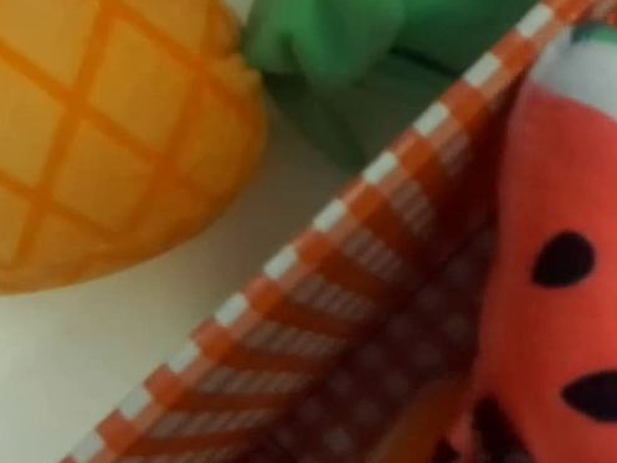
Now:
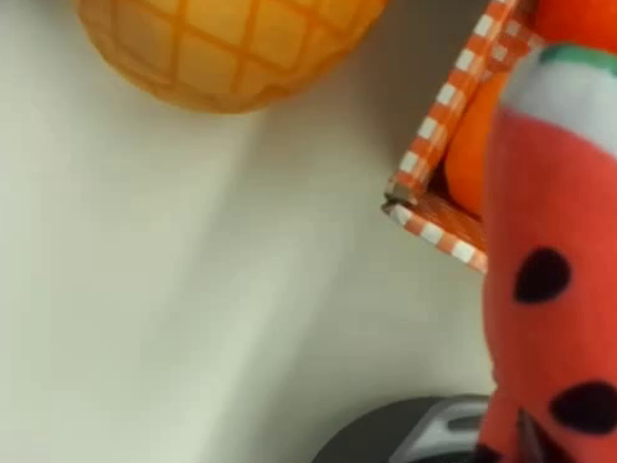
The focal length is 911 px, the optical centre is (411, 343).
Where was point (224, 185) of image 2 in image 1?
out of view
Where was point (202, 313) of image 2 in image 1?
out of view
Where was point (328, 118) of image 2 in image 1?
[167, 320]
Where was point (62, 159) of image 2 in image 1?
out of view
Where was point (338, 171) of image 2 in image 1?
hidden
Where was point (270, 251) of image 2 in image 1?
out of view
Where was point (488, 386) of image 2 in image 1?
out of view
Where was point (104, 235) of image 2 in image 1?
out of view
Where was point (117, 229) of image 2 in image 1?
out of view
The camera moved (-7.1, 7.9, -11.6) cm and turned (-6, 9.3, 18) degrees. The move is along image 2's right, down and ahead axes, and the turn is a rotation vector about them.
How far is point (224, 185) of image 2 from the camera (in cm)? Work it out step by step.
Match in image 1: out of view, so can't triangulate
Estimated depth ≈ 33.3 cm
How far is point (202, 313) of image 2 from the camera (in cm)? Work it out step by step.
Match in image 1: out of view, so can't triangulate
Estimated depth ≈ 34.0 cm
